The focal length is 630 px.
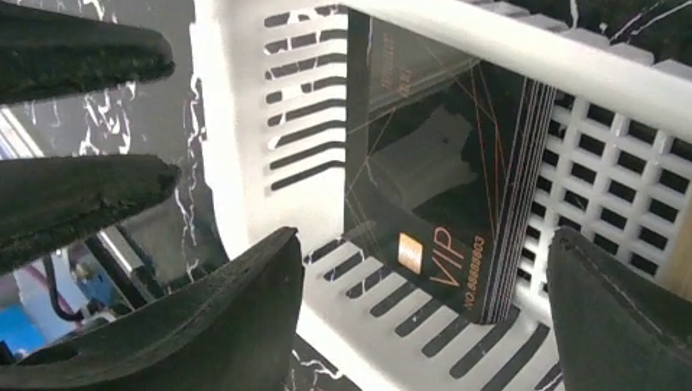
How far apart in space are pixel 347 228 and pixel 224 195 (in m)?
0.038

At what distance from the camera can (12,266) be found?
11.0 cm

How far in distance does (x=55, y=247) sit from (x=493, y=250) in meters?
0.095

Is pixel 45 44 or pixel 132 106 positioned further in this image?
pixel 132 106

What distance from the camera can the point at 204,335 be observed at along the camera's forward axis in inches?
3.51

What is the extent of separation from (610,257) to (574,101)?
0.113 feet

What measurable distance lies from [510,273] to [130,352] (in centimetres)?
10.5

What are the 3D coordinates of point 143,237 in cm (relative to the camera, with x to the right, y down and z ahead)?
(-11.4, 2.3, 37.9)

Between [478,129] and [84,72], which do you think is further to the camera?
[478,129]

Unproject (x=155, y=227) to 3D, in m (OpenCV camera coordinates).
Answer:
(-0.102, 0.017, 0.359)

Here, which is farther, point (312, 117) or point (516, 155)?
point (312, 117)

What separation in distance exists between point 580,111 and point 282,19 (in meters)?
0.081

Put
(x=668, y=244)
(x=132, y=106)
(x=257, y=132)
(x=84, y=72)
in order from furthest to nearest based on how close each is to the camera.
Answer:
(x=132, y=106) > (x=257, y=132) > (x=668, y=244) > (x=84, y=72)

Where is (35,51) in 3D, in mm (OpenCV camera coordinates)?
(-45, -21, 97)

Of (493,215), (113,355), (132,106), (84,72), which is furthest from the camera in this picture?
(132,106)

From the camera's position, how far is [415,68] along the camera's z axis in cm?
14.9

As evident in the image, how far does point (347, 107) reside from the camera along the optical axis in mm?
174

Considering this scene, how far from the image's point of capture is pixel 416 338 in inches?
6.73

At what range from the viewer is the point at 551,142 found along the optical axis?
0.447ft

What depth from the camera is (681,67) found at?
0.109 meters

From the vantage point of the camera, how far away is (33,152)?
1.579 ft

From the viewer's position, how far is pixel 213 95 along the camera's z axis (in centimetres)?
17.0

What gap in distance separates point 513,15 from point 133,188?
0.084m
